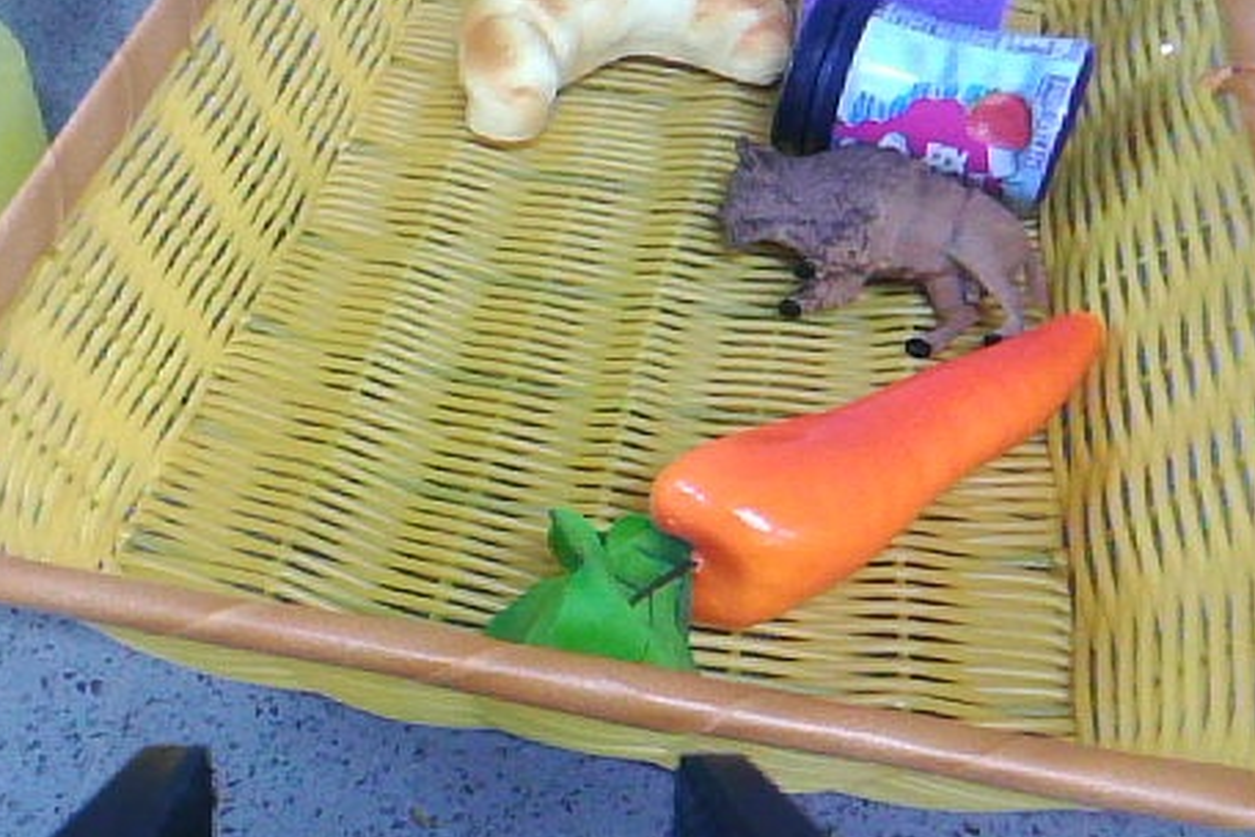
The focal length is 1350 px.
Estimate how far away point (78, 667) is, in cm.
31.8
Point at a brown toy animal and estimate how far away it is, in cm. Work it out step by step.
Pixel: (871, 213)
Edge pixels: (727, 198), (1048, 298)
Span in pixels = sqrt((1048 - 727)**2 + (298 - 198)**2) = 336 px
Actual span ~ 9.0 cm
Distance = focal length * actual span / span in pixels = 1350 * 9.0 / 336 = 36.2 cm
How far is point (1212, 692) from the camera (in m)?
0.26
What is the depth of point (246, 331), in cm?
37.0
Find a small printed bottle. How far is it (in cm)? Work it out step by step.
Pixel: (981, 103)
Edge pixels: (795, 59), (1069, 130)
Span in pixels = sqrt((1069 - 795)**2 + (130 - 59)**2) = 283 px
Actual span ~ 7.7 cm
Distance = focal length * actual span / span in pixels = 1350 * 7.7 / 283 = 36.7 cm
